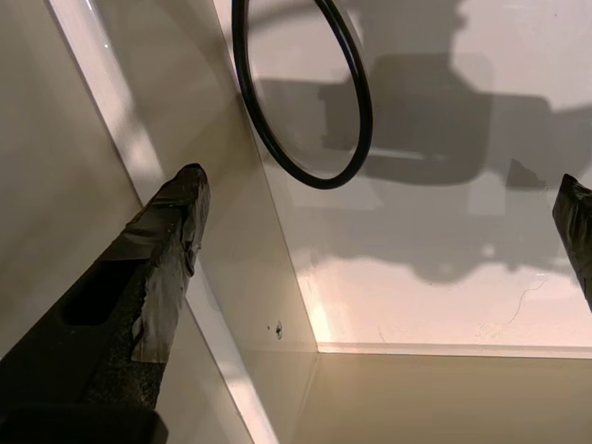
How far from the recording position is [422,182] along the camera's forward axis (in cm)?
19.3

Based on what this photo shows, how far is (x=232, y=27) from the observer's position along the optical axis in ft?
0.569

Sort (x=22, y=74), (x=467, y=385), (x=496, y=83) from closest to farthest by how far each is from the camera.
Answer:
(x=22, y=74) < (x=496, y=83) < (x=467, y=385)

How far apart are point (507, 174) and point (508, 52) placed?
4.9 centimetres

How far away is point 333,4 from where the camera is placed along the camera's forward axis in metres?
0.156

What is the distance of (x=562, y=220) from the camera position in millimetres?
119

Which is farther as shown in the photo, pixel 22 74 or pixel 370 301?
pixel 370 301

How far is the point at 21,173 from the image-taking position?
0.116m

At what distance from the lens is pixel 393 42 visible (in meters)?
0.166

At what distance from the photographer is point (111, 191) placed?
5.56 inches

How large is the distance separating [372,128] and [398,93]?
0.017m

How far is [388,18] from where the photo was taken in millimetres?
162

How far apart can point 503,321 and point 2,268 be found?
0.678 ft

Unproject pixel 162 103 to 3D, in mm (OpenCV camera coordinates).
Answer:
(-41, -37, 148)

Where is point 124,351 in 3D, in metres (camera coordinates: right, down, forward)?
(-0.028, 0.021, 0.079)

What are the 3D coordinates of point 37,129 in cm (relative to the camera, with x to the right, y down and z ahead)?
(-6.3, -2.3, 12.0)

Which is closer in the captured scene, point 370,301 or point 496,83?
point 496,83

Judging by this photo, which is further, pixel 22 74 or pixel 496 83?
pixel 496 83

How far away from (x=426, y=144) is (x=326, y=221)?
0.060m

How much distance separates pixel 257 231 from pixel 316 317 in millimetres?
75

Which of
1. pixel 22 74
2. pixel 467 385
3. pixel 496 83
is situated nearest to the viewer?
pixel 22 74

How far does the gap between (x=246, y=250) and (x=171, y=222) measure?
0.089 m

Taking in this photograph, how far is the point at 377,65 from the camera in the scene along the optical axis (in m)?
0.172
